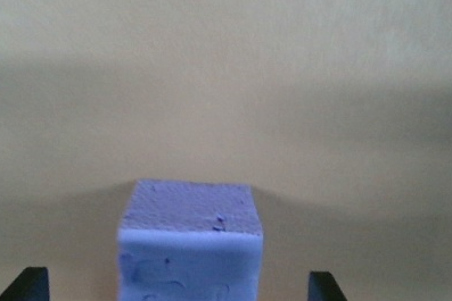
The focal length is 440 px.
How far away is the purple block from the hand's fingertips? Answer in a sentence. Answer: The purple block is 0.3 inches away.
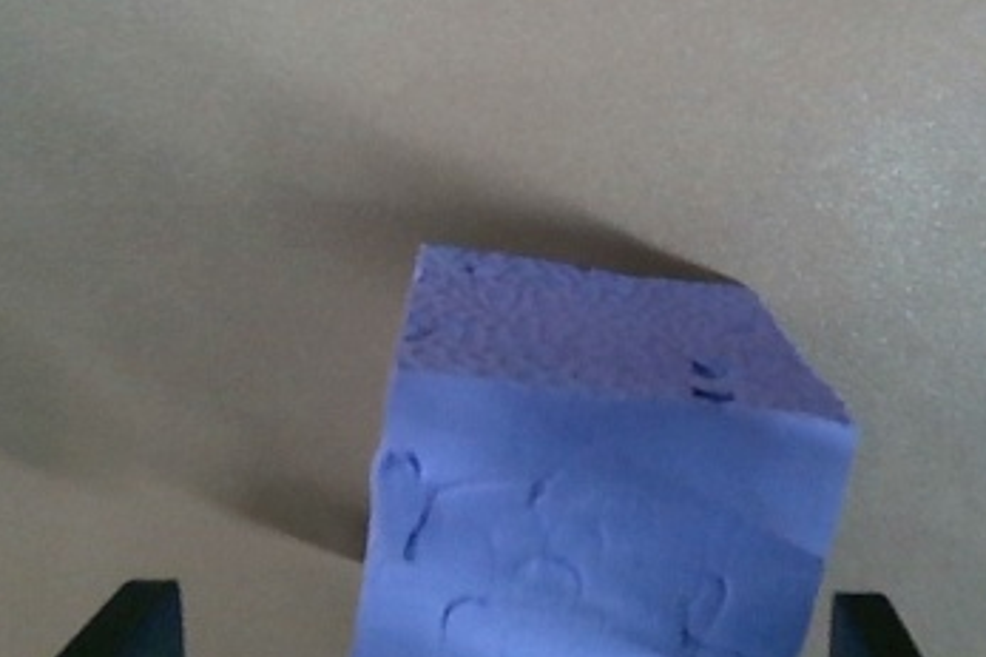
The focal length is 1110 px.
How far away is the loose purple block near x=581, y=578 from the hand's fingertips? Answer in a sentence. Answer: The loose purple block near x=581, y=578 is 1.3 inches away.
